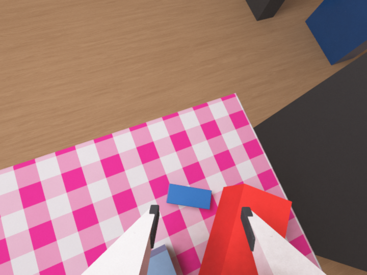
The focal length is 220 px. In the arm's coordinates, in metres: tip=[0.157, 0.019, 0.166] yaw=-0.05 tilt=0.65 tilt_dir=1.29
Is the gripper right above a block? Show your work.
Block: pixel (189, 196)
Spot straight below the gripper: (180, 207)
Error right in the picture ~ 0.008 m
Error up in the picture ~ 0.011 m
Picture right, in the arm's axes = (cos(yaw), sin(yaw)) = (cos(-0.05), sin(-0.05)) = (0.999, -0.050)
Picture up, in the arm's axes = (-sin(yaw), cos(yaw)) = (0.050, 0.999)
Move = error right * picture right + error up * picture up = 0.008 * (0.999, -0.050) + 0.011 * (0.050, 0.999) = (0.009, 0.011) m
Target = tip + move = (0.157, 0.019) + (0.009, 0.011) = (0.166, 0.030) m
Length of the move = sqrt(0.009**2 + 0.011**2) = 0.014 m
Lined up (within 0.02 m)? 0.014 < 0.02, so yes
